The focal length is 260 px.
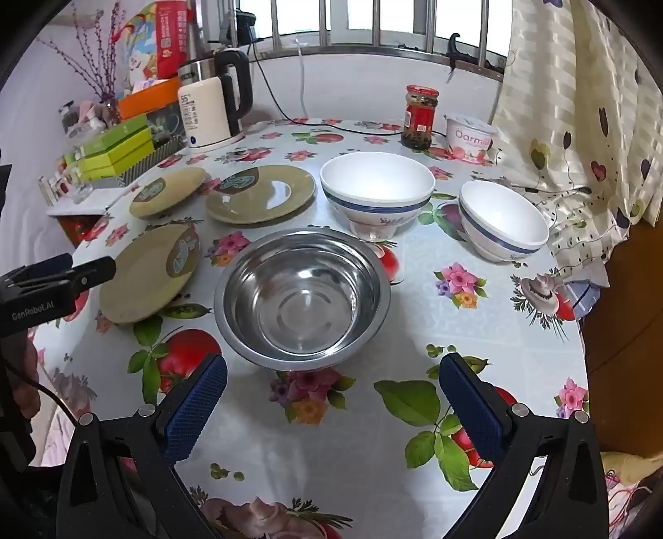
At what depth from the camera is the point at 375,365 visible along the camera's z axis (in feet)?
0.60

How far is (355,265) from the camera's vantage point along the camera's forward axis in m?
0.21

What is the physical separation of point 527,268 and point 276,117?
2.488 feet

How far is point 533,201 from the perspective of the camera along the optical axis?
1.384 feet

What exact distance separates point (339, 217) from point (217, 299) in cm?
17.7

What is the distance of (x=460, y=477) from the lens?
0.12 metres

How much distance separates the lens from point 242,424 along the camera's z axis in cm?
15.3

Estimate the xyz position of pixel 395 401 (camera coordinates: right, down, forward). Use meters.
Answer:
(0.046, 0.085, 0.163)

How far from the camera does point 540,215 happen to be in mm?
212

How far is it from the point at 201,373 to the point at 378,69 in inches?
29.02

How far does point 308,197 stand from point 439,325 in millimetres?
206

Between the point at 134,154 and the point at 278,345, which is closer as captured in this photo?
the point at 278,345

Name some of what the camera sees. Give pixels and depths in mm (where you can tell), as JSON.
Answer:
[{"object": "red-lidded jar", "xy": [419, 118], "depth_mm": 403}, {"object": "yogurt tub", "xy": [470, 137], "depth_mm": 387}, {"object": "curtain", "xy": [580, 104]}, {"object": "steel bowl", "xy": [303, 299], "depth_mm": 220}, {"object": "electric kettle", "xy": [214, 108], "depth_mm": 425}]

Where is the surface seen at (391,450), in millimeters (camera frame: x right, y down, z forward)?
(40, 113, 140)

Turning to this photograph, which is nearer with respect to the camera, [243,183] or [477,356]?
[477,356]

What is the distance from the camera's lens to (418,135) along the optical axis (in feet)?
1.42

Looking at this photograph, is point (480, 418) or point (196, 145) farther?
point (196, 145)

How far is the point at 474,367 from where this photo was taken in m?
0.17
